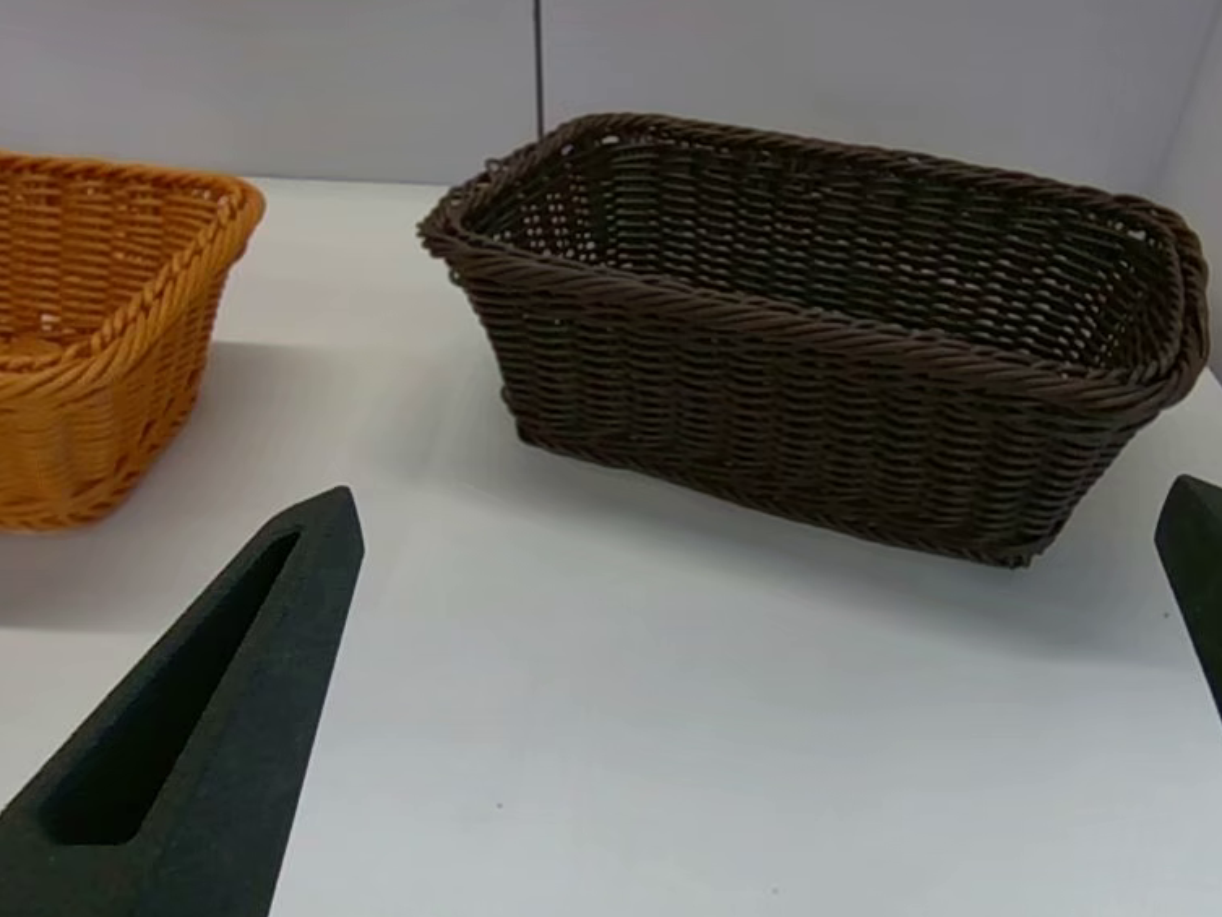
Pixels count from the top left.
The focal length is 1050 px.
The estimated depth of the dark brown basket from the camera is 36.3 centimetres.
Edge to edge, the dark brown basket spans 26.2 centimetres.
